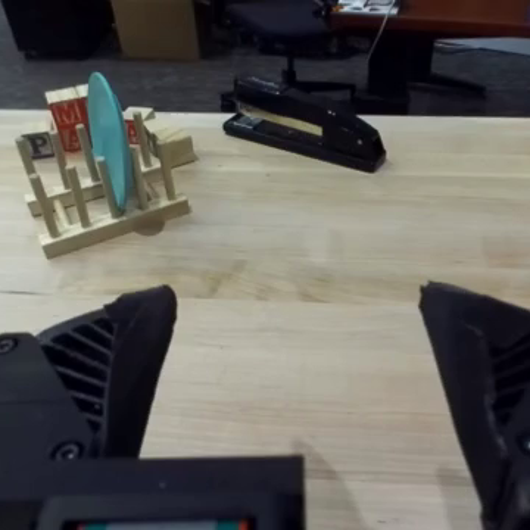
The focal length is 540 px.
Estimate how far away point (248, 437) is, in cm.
31.6
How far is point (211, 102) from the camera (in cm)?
264.3
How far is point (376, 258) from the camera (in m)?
0.44
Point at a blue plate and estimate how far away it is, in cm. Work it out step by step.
Pixel: (106, 122)
Edge pixels: (100, 74), (120, 211)
Size in the image = √((120 - 100)² + (211 - 74)²) = 138 px
Actual size ≈ 10.9 cm
Distance = focal length × actual size / size in the image = 540 × 10.9 / 138 = 42.7 cm
